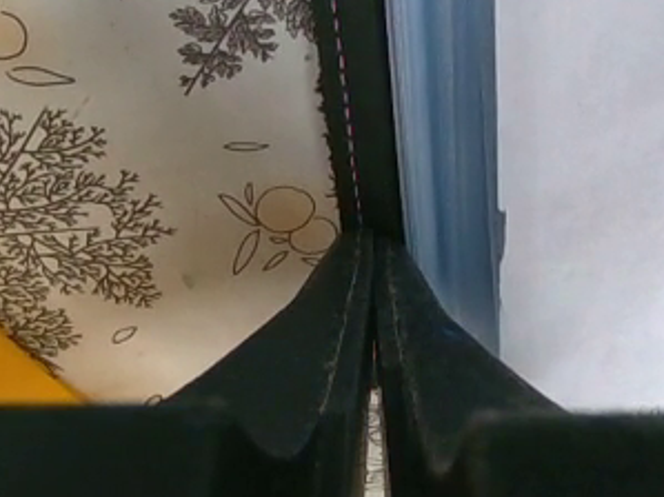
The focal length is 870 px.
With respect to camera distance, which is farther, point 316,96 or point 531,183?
point 316,96

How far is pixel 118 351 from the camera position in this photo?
0.556ft

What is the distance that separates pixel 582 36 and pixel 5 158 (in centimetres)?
9.3

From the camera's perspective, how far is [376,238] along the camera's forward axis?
142 millimetres

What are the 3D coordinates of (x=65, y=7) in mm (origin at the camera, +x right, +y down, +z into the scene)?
(-39, -35, 127)

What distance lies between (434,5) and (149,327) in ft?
0.27

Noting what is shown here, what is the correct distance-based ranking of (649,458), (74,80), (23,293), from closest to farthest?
(649,458) < (74,80) < (23,293)

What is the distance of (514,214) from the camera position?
4.62 inches

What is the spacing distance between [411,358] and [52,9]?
7.6cm

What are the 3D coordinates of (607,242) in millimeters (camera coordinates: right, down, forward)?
(41, -1, 127)

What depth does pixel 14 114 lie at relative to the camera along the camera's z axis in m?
0.14

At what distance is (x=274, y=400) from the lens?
8.2 cm

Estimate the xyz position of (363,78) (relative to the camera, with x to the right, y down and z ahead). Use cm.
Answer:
(0.5, -2.6, 13.1)

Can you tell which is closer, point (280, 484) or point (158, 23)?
point (280, 484)

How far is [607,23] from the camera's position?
105mm

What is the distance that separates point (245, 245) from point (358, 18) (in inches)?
1.89

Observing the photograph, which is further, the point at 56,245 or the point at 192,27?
the point at 56,245

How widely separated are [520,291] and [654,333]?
3.2 centimetres

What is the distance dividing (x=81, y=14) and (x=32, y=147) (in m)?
0.03

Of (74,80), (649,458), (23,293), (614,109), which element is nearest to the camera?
(649,458)

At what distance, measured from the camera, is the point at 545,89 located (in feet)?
0.35

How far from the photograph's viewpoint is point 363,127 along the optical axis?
5.38 inches

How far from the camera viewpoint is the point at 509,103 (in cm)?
10.7
